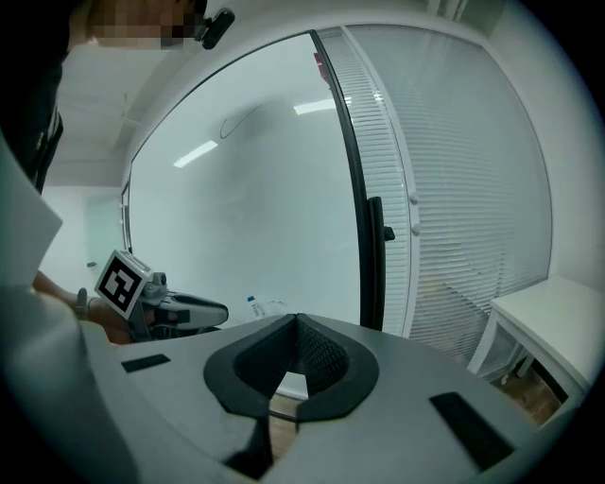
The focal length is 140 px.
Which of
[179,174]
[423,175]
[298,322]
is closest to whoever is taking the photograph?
[298,322]

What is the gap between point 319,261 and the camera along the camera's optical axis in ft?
0.803

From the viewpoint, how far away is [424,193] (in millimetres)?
413

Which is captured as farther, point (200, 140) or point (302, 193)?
point (200, 140)

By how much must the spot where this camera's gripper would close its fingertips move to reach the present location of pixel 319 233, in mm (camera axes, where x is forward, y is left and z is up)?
(133, -37, 67)

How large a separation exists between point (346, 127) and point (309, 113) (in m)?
0.079

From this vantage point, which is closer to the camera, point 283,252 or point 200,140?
point 283,252

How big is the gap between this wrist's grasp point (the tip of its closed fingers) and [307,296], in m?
0.159

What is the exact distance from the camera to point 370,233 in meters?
0.212

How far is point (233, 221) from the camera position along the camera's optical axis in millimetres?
287

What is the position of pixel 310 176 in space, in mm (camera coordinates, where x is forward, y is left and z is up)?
(234, -15, 114)

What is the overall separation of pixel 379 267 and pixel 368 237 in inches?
1.95

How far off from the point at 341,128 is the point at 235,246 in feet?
1.023

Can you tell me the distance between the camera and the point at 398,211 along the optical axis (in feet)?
1.489

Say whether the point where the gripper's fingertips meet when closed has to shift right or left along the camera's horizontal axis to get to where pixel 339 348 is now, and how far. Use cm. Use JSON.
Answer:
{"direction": "right", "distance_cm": 2.5}

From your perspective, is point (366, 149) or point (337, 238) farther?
point (366, 149)

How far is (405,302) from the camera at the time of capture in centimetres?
47.3

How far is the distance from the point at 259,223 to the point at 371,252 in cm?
20.8

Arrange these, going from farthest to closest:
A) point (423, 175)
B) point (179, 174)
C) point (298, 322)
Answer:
point (423, 175) → point (179, 174) → point (298, 322)

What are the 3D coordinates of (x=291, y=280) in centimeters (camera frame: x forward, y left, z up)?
(26.3, 2.0, -7.2)

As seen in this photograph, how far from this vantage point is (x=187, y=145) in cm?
31.8

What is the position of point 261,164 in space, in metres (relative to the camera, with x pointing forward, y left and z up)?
(0.257, 0.081, 0.155)

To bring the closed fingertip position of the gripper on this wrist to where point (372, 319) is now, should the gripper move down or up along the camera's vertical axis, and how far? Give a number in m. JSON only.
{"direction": "down", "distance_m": 0.081}

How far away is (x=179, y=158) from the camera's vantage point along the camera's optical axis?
13.12 inches

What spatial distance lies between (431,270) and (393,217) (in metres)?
0.261

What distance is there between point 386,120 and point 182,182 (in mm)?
759

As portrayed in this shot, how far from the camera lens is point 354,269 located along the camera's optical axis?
0.752 feet
